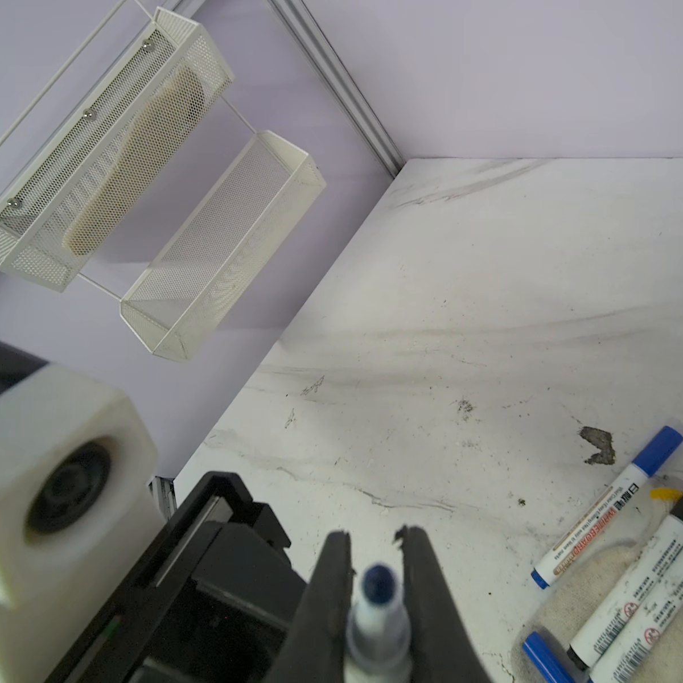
**For a narrow frame that holds only half the photo, left or right, which half should go in so the blue pen cap located at column 537, row 650 is excluded? Return JSON.**
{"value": "left"}

**If you push the blue pen cap located at column 537, row 650 sideways from its left side, as seen from the camera, does it move away from the gripper or toward the gripper? Return JSON.**
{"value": "away from the gripper"}

